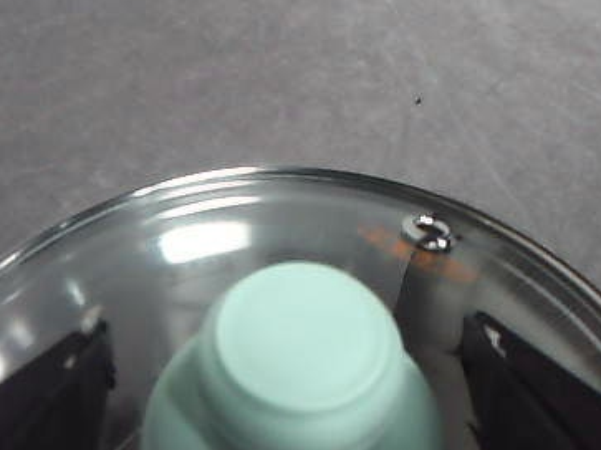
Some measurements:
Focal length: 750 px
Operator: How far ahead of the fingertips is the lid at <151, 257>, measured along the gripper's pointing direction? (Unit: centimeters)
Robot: about 5.5 centimeters
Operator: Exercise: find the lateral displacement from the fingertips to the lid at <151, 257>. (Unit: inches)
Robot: left by 1.4 inches
